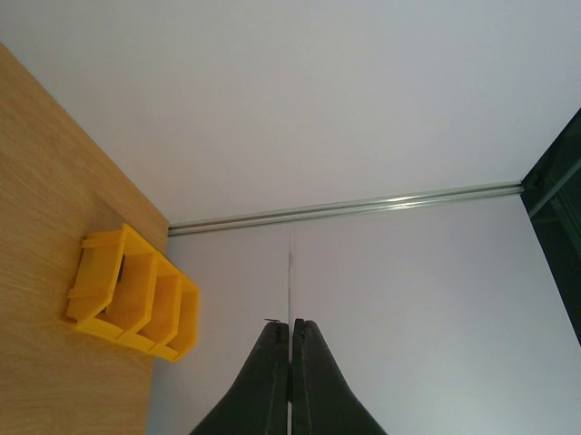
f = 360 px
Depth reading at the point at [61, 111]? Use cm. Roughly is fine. around 60 centimeters
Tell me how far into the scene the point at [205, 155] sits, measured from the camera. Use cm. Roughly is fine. around 74 centimeters
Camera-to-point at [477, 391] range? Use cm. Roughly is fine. around 71 centimeters
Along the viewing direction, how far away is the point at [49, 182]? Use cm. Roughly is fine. around 55 centimeters
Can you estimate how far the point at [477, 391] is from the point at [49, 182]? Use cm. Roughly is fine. around 88 centimeters
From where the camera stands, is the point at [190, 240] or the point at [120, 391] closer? the point at [120, 391]
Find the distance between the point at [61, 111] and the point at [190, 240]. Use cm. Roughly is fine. around 47 centimeters
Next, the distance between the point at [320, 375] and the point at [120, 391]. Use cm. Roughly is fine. around 74 centimeters
